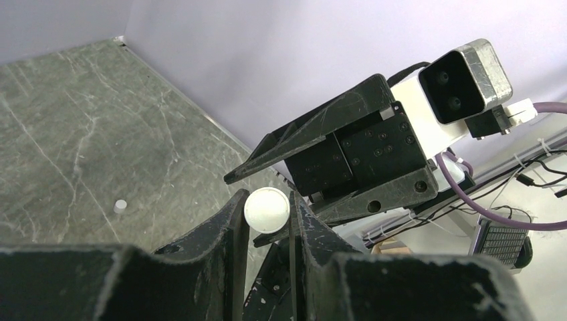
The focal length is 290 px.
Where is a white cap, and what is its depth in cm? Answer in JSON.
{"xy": [266, 205], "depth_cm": 11.3}
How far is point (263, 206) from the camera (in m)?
0.113
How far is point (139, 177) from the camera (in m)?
0.632
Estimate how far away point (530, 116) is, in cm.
17.5
